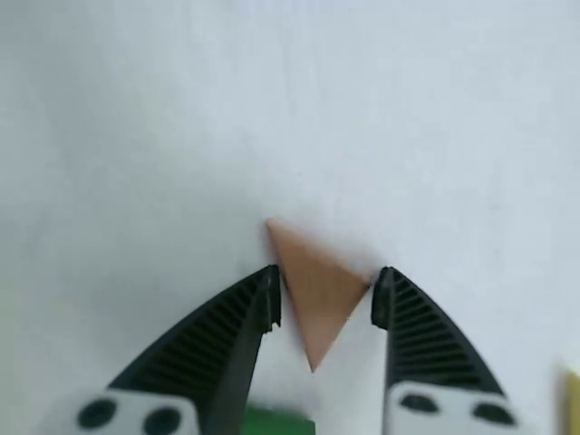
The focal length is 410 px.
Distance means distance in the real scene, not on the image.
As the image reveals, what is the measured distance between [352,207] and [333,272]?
0.02 m

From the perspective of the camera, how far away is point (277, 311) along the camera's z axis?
0.402ft

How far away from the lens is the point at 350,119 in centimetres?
11.6

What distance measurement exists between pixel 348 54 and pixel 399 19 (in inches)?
0.63

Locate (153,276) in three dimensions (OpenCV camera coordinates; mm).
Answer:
(-45, 18, 127)

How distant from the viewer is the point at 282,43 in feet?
0.37

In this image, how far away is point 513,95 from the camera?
11.3 centimetres

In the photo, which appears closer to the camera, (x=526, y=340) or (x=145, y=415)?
(x=145, y=415)

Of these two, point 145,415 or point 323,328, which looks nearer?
point 145,415

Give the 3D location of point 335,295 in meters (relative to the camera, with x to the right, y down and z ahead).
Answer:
(0.011, 0.024, 0.126)

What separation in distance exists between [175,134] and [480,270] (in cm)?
10.0

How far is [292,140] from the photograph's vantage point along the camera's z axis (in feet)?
0.39

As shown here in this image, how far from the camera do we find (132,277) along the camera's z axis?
0.13 metres

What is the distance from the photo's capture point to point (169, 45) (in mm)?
112

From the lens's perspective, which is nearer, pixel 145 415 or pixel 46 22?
pixel 145 415

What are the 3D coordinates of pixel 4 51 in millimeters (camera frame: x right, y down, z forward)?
(-82, -46, 113)

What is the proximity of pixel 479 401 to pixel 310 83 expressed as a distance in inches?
3.39

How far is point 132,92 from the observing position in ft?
0.38

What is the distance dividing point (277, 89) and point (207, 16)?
0.03 meters

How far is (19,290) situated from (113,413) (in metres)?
0.08

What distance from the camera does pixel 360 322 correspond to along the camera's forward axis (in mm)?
129
